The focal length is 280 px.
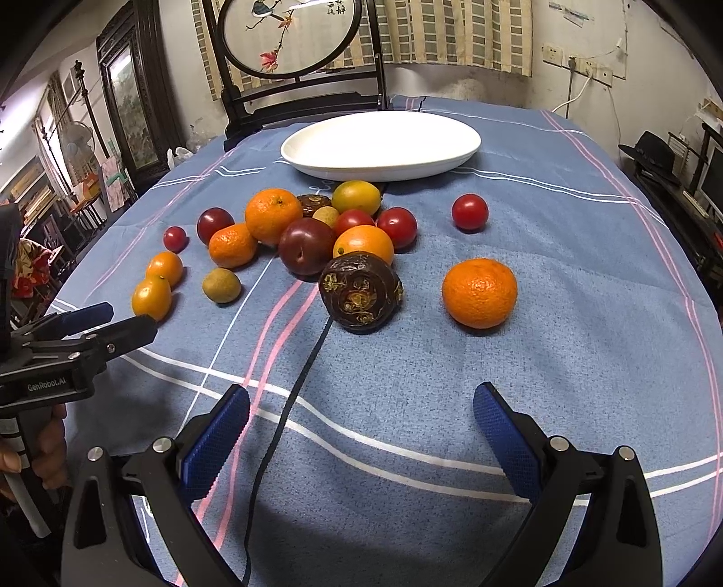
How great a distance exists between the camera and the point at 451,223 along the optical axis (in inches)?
8.60

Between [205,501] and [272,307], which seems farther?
[272,307]

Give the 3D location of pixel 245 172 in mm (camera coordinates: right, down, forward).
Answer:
(-179, -205, 360)

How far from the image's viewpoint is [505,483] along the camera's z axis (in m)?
0.10

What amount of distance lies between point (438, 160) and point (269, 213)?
163 millimetres

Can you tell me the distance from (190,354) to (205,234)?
12.3 centimetres

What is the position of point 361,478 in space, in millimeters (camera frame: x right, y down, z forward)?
(-1, 79, 111)

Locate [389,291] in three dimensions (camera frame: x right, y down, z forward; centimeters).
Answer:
(1.4, -0.8, 15.2)

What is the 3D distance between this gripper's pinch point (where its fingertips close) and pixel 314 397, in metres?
0.03

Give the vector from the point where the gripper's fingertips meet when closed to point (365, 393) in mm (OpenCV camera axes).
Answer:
(0, 8, 9)

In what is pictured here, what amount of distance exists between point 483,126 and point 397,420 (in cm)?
51.8

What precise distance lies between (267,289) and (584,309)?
0.740 feet

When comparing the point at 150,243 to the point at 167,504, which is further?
the point at 150,243

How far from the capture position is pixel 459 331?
155 millimetres

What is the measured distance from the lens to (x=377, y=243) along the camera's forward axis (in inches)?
6.60

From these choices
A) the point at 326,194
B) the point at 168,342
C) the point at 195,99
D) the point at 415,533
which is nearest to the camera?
the point at 415,533

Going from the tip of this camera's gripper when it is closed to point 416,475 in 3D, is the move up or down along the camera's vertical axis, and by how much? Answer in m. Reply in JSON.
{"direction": "down", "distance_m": 0.041}

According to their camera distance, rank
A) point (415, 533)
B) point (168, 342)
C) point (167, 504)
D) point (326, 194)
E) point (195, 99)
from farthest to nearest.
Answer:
point (195, 99)
point (326, 194)
point (168, 342)
point (415, 533)
point (167, 504)

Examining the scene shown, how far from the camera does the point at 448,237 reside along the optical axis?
20.5cm

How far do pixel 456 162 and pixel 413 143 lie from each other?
0.13 metres

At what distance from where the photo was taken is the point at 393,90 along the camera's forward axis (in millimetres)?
913

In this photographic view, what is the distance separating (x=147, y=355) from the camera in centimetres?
17.0

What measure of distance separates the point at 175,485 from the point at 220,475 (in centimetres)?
7.9

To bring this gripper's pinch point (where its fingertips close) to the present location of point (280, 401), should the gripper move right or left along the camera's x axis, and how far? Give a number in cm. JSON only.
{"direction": "left", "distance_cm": 4.4}

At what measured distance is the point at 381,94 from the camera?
402 millimetres

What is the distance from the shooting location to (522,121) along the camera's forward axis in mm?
430
